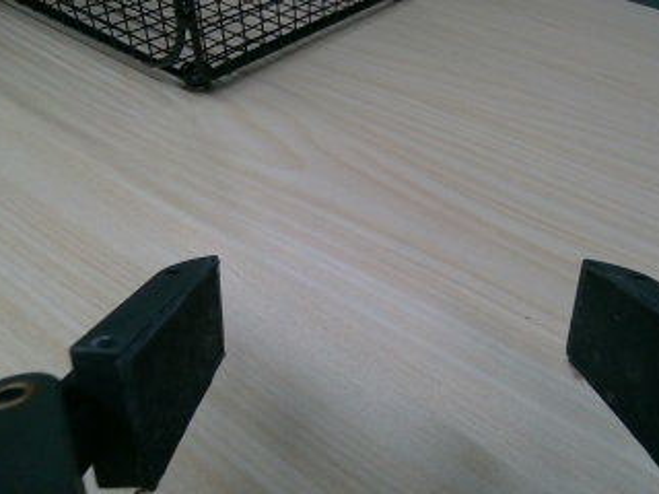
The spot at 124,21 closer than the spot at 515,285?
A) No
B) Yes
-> A
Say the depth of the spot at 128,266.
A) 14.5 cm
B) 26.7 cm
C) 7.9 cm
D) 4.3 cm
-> A
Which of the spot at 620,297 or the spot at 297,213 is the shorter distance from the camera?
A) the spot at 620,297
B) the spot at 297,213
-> A
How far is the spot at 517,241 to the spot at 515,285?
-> 2.0 cm
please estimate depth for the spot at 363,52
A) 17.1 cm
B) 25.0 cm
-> B
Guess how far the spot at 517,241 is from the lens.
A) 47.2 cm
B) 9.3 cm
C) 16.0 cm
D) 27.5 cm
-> C
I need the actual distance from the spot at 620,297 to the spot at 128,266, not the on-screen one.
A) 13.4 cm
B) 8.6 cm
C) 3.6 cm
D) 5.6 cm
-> A
